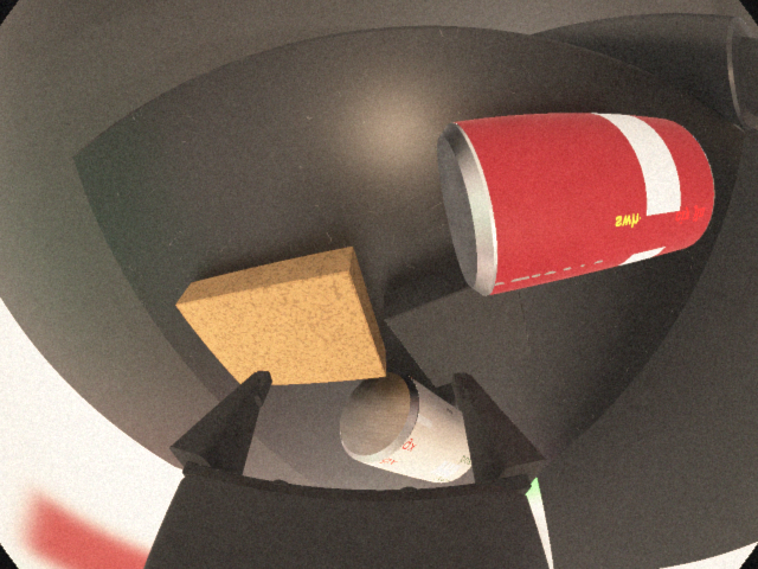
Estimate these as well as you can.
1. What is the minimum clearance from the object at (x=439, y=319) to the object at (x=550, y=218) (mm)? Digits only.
9
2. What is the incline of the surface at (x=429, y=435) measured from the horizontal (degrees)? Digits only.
57
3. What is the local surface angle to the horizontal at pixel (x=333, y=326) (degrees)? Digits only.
0
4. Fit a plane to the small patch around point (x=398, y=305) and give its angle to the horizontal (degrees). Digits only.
90
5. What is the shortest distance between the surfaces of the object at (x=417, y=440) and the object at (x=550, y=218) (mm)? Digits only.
97
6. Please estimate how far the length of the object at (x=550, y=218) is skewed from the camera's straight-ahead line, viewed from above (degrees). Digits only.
75
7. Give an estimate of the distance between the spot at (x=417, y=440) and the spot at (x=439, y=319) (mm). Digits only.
84
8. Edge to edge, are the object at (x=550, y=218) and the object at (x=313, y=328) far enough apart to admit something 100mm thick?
No
